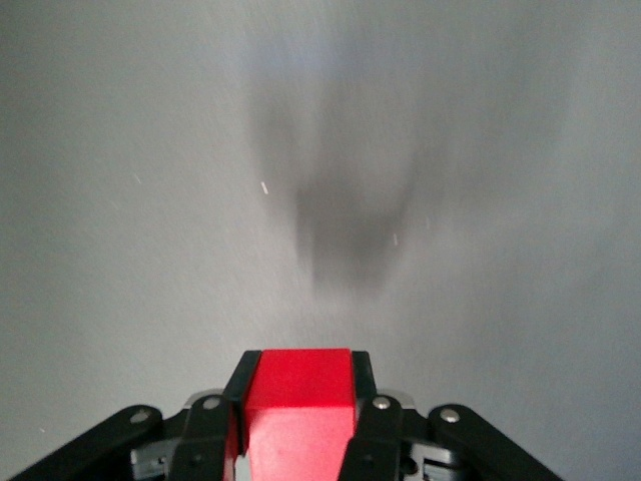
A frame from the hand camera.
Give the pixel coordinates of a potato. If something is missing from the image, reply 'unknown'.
unknown

What is the direct line distance between the red cube at pixel 298,411 and the point at 517,274, in mm? If something is missing from the image, reply 'unknown'.
approx. 141 mm

